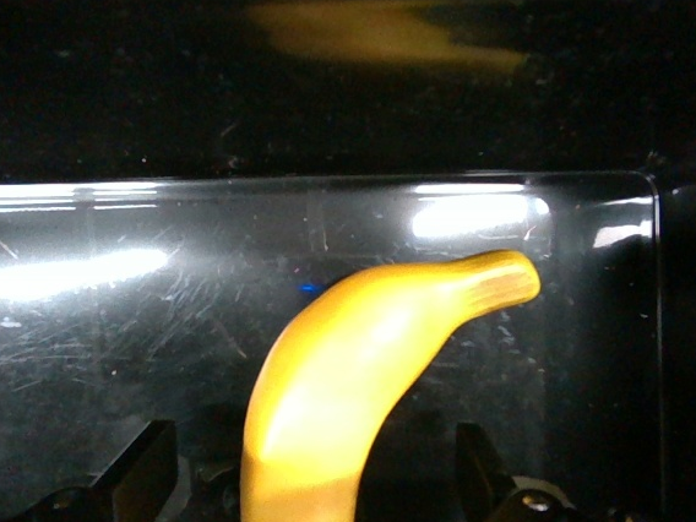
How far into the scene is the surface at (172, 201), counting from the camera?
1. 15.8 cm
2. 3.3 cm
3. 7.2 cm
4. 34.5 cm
1
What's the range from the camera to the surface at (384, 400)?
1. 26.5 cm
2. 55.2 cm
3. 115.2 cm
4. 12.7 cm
4
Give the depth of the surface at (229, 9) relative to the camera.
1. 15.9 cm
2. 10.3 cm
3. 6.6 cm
3
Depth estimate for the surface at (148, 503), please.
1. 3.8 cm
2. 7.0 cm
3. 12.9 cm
3
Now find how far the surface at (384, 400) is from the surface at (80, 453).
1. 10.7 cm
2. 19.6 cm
1
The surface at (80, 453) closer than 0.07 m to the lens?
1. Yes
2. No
2
